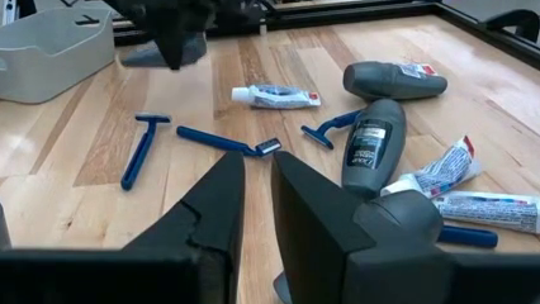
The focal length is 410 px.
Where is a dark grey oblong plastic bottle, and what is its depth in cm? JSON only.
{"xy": [377, 80], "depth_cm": 45.0}
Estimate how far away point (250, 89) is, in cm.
48.4
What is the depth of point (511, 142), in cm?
37.8
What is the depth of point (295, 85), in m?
0.530
